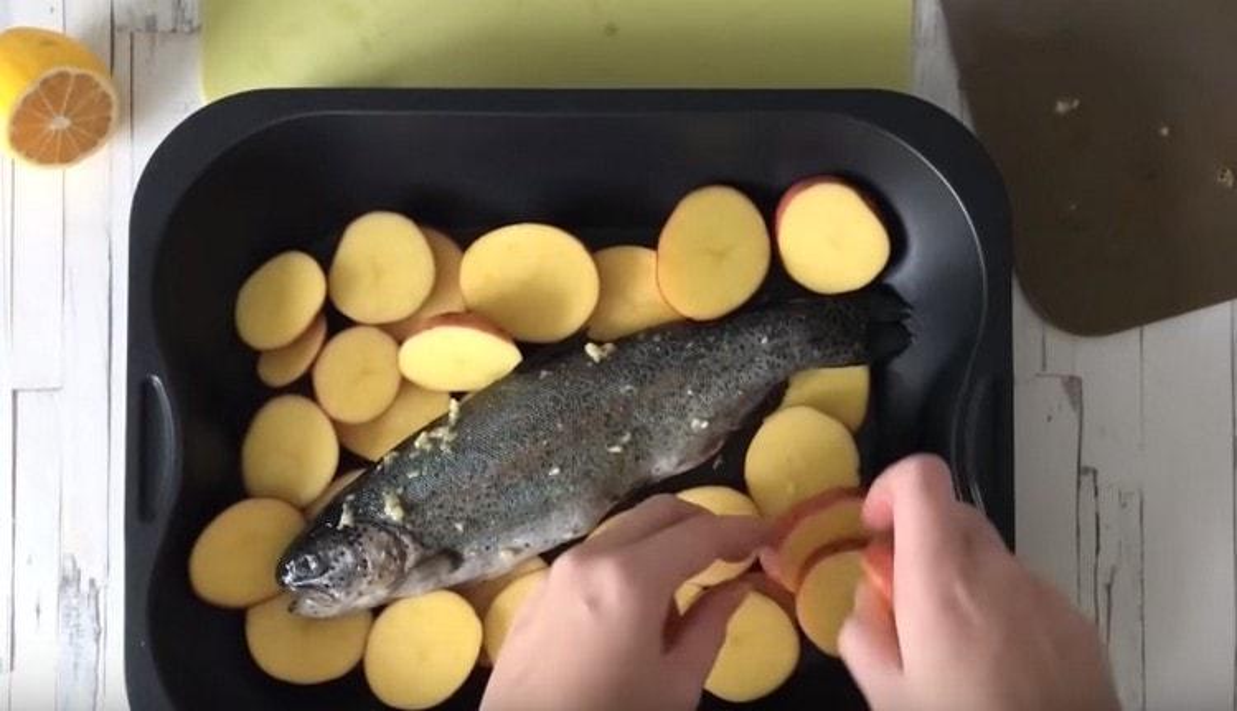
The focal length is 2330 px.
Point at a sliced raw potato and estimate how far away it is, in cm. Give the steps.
Location: (530, 281)
Edges: (462, 261), (596, 301)
Apparent size = √((596 − 462)² + (301 − 261)²) = 140 px
Real size ≈ 6.2 cm
Distance from the camera = focal length × real size / apparent size = 2330 × 6.2 / 140 = 103.2 cm
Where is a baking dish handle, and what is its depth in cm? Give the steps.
Location: (985, 452)
Edges: (982, 376), (1006, 541)
Apparent size = √((1006 − 982)² + (541 − 376)²) = 167 px
Real size ≈ 7.0 cm
Distance from the camera = focal length × real size / apparent size = 2330 × 7.0 / 167 = 97.7 cm
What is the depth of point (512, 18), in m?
1.052
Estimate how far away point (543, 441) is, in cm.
101.6
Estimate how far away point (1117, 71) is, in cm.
106.5
